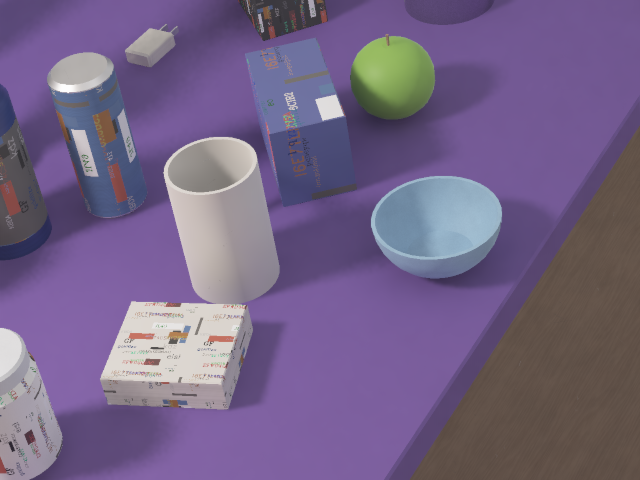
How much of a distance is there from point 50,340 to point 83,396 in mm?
71

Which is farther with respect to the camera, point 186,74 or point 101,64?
point 186,74

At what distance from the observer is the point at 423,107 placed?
4.269 ft

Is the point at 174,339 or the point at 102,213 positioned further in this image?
the point at 102,213

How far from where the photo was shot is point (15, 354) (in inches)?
38.77

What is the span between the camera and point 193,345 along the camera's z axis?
1.071 metres

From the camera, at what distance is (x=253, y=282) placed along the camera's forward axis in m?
1.132

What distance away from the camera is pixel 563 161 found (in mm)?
1217

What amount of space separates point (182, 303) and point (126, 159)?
0.532ft

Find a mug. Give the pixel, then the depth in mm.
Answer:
(222,219), 1087 mm

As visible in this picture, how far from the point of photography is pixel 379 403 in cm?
104.0

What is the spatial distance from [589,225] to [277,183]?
4.775ft

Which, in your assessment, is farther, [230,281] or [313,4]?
[313,4]

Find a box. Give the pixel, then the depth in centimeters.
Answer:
[301, 122], 117.9 centimeters

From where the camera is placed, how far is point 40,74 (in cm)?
142.9

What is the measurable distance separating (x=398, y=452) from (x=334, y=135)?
0.293 meters

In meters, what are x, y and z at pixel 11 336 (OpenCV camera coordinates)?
(-0.205, 0.064, 0.999)

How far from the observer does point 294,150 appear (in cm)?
118.8

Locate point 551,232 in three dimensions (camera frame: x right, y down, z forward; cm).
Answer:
(17.8, -0.6, 115.5)
